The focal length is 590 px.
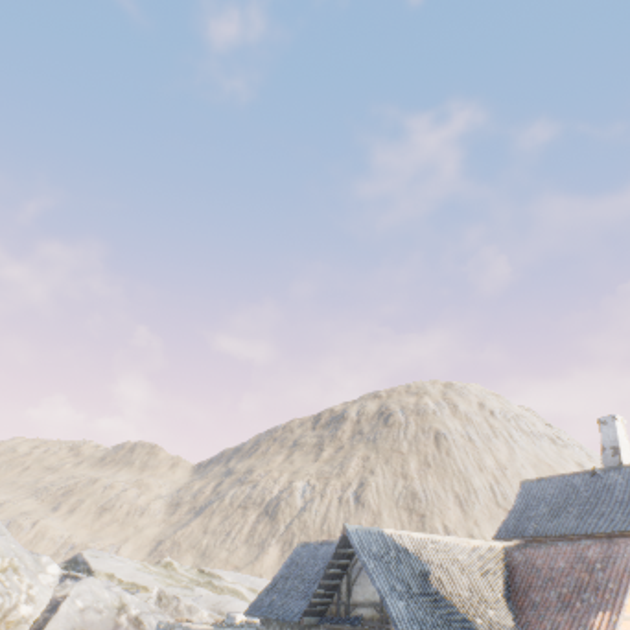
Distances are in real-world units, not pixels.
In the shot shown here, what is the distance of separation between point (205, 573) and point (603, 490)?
90.4 ft

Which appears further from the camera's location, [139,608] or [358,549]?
[139,608]

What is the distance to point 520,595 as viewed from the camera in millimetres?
19465

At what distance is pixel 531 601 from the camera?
61.9ft

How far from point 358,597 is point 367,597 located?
1.54ft

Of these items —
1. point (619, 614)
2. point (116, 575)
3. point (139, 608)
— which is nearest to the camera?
point (619, 614)

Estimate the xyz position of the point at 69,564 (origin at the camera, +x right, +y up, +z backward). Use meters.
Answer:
(-16.31, -16.79, -37.79)

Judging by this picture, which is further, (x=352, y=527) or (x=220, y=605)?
(x=220, y=605)

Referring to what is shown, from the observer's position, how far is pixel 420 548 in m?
19.6

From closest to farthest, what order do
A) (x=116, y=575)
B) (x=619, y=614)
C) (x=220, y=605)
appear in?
(x=619, y=614), (x=220, y=605), (x=116, y=575)

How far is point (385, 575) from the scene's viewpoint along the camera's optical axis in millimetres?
17296

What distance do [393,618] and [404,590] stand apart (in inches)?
60.9

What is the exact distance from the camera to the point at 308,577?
22.6m

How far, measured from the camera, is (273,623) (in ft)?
72.5

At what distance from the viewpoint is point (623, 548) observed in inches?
723

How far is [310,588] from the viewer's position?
21763mm

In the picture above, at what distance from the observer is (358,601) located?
18236 mm

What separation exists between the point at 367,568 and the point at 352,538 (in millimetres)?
1146

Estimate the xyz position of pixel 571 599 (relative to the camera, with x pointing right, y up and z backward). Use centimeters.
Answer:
(819, -915, -1783)

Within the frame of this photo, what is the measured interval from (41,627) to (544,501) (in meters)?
22.5

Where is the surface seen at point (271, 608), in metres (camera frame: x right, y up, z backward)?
(-1.68, -11.62, -22.03)

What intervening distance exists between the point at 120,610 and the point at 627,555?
22051 millimetres

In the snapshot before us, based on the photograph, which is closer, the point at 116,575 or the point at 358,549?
the point at 358,549
